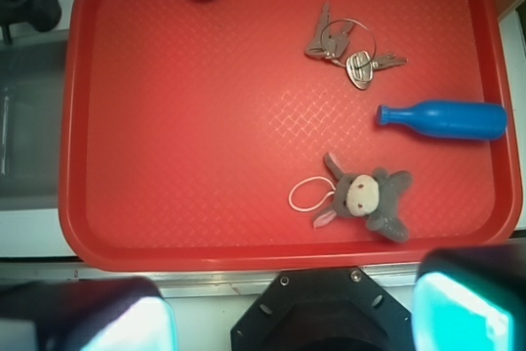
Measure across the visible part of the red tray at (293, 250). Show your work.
Real size ≈ 42.1 cm
Edge pixels: (62, 116), (509, 97)
Apparent size = sqrt((509 - 62)^2 + (116 - 97)^2) = 447 px
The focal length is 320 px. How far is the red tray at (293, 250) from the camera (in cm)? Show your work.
Depth = focal length * real size / apparent size = 320 * 42.1 / 447 = 30.1 cm
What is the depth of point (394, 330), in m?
0.27
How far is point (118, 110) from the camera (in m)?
0.30
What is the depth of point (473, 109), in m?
0.28
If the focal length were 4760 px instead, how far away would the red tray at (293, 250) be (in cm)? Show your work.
Depth = focal length * real size / apparent size = 4760 * 42.1 / 447 = 448.3 cm
